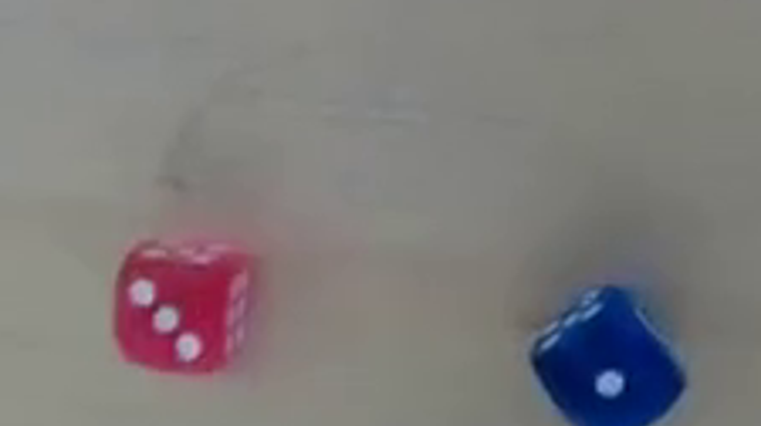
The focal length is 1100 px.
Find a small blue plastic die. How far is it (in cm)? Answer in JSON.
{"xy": [603, 353], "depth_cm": 12.6}
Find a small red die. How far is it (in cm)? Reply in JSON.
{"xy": [184, 292], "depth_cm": 13.0}
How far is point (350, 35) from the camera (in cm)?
13.1
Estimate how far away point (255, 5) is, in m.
0.13
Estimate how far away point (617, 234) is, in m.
0.13
